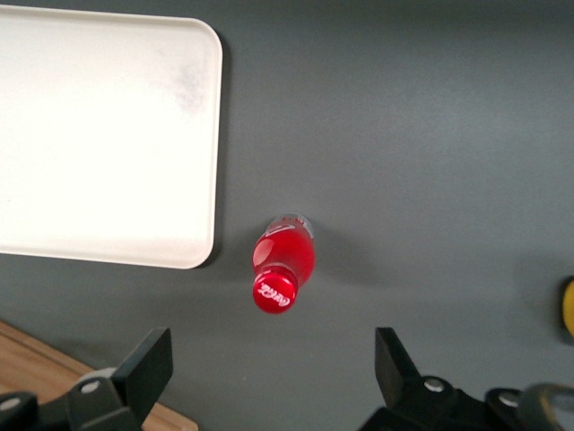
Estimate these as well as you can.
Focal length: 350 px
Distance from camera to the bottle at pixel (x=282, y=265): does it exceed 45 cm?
no
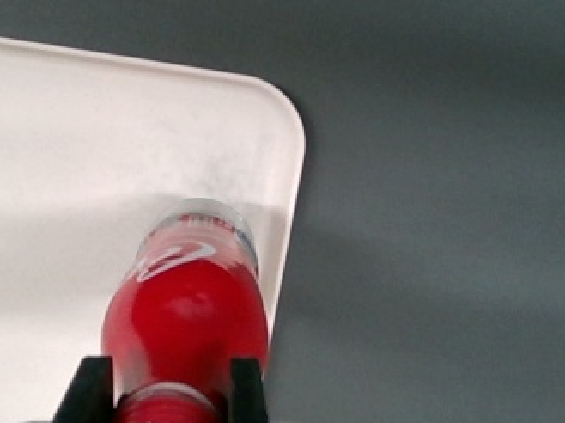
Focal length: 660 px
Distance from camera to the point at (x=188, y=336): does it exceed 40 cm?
no
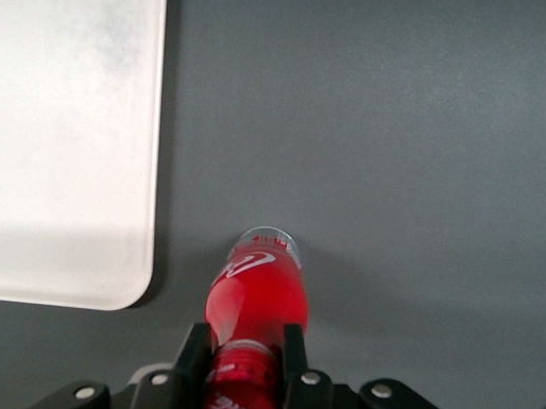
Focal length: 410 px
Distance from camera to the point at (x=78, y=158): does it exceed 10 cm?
yes
